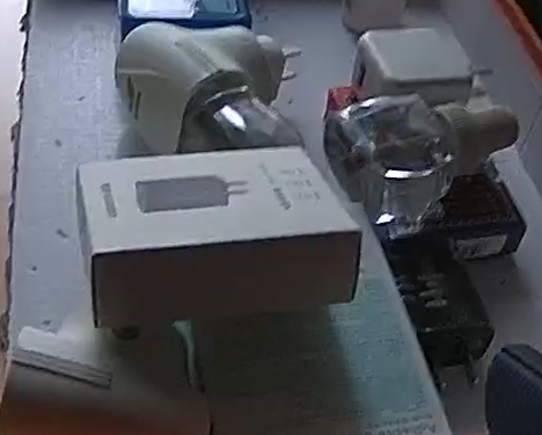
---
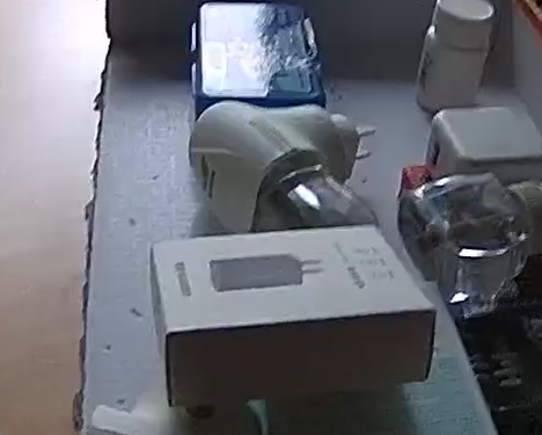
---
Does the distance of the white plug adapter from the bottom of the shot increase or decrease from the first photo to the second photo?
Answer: decrease
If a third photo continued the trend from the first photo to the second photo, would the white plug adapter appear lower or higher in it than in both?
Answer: lower
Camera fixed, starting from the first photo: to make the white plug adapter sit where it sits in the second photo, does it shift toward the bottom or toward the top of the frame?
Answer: toward the bottom
